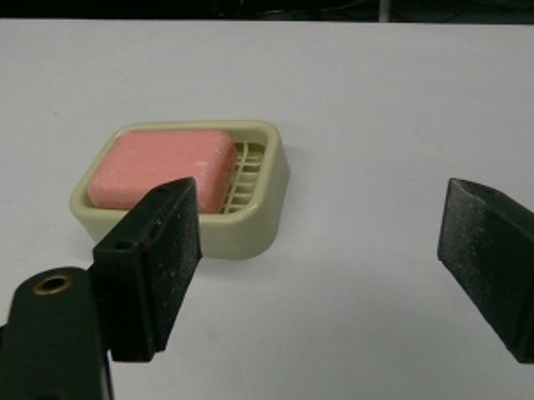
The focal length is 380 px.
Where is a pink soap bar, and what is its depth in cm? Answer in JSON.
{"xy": [152, 157], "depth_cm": 22.2}
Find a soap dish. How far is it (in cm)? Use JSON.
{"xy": [238, 229], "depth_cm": 20.1}
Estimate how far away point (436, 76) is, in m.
0.305
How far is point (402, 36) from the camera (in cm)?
35.3
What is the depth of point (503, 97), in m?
0.278
